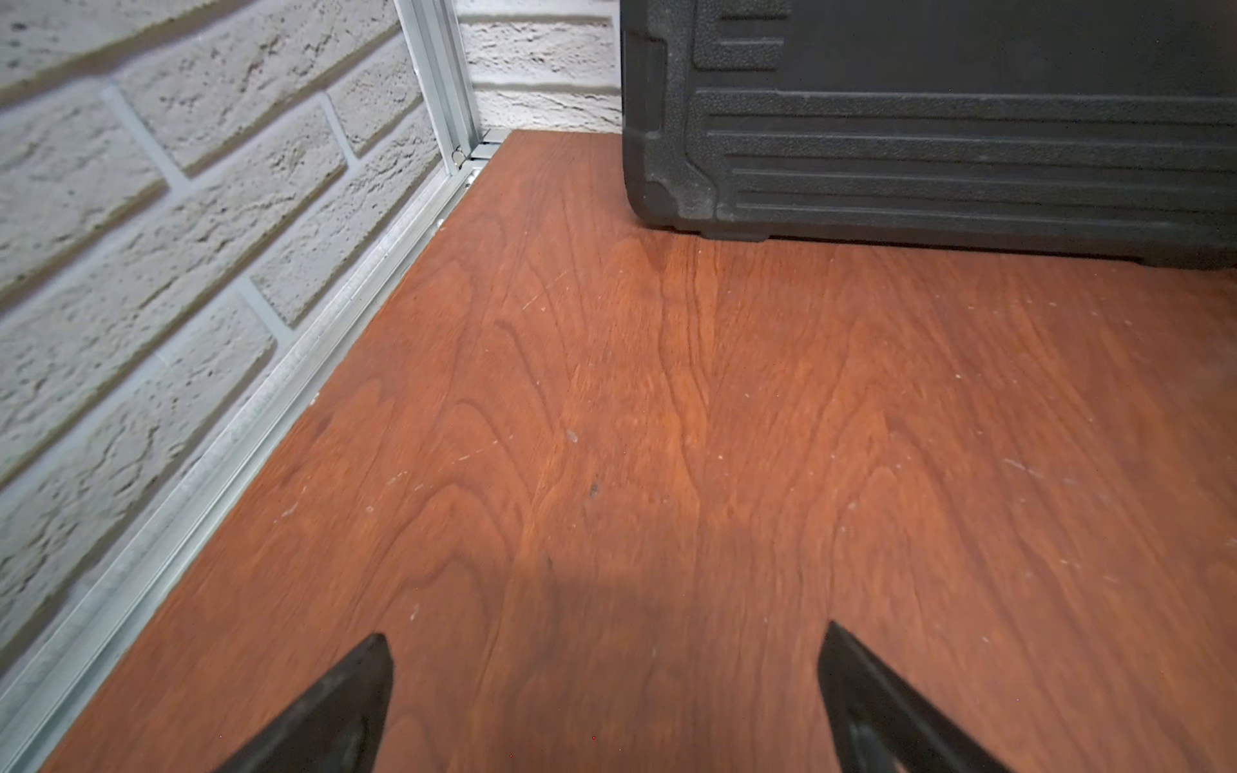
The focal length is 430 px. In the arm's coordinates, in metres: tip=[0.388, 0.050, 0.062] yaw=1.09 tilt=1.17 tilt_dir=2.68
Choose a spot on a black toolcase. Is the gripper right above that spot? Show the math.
Black toolcase: pixel (937, 133)
Where the gripper would land: (621, 681)
Gap right in the picture: about 0.155 m
Gap up in the picture: about 0.195 m
Picture right, in the arm's axes = (cos(yaw), sin(yaw)) = (cos(1.09), sin(1.09)) = (0.462, 0.887)
Picture up, in the arm's axes = (-sin(yaw), cos(yaw)) = (-0.887, 0.462)
Move = gap right * picture right + gap up * picture up = 0.155 * (0.462, 0.887) + 0.195 * (-0.887, 0.462) = (-0.101, 0.228) m
New position = tip + move = (0.388, 0.050) + (-0.101, 0.228) = (0.287, 0.278) m
Distance to move = sqrt((-0.101)^2 + 0.228^2) = 0.249 m
Lined up (within 0.02 m)? 0.249 >= 0.02, so no
